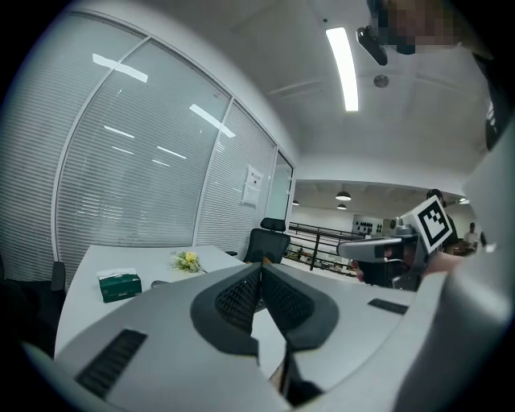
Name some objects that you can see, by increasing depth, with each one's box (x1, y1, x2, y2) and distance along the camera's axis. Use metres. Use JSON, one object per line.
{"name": "yellow flower bouquet", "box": [174, 252, 204, 273], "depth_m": 0.588}
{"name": "ceiling light", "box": [189, 104, 236, 138], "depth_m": 0.836}
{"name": "black office chair", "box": [242, 218, 290, 263], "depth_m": 1.442}
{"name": "ceiling light", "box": [336, 191, 351, 201], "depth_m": 3.355}

